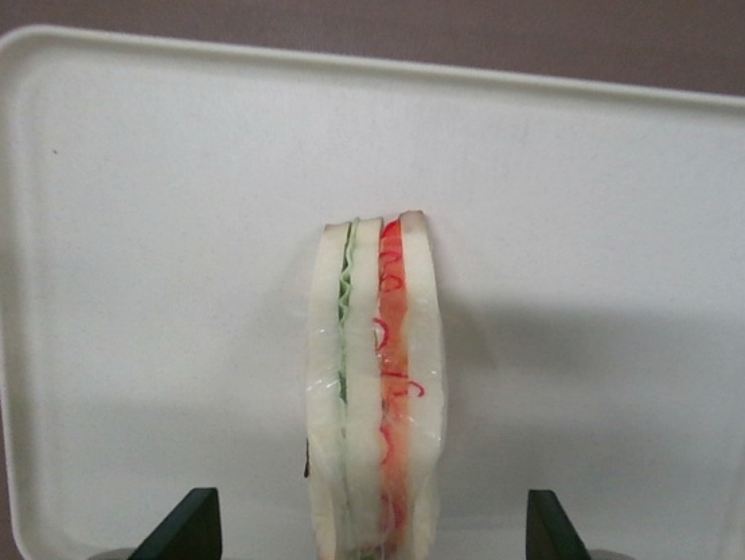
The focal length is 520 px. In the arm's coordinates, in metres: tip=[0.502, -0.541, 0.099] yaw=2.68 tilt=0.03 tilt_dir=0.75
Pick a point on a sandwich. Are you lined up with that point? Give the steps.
Sandwich: at (375, 419)
Spot straight below the gripper: (379, 486)
Gap right in the picture ≈ -0.002 m
Gap up in the picture ≈ 0.019 m
Picture right, in the arm's axes = (cos(yaw), sin(yaw)) = (cos(2.68), sin(2.68)) = (-0.895, 0.445)
Picture up, in the arm's axes = (-sin(yaw), cos(yaw)) = (-0.445, -0.895)
Move = gap right * picture right + gap up * picture up = -0.002 * (-0.895, 0.445) + 0.019 * (-0.445, -0.895) = (-0.007, -0.018) m
New position = tip + move = (0.502, -0.541) + (-0.007, -0.018) = (0.495, -0.559) m
Distance to move = sqrt((-0.007)^2 + (-0.018)^2) = 0.019 m
Lined up (within 0.02 m)? 0.019 < 0.02, so yes
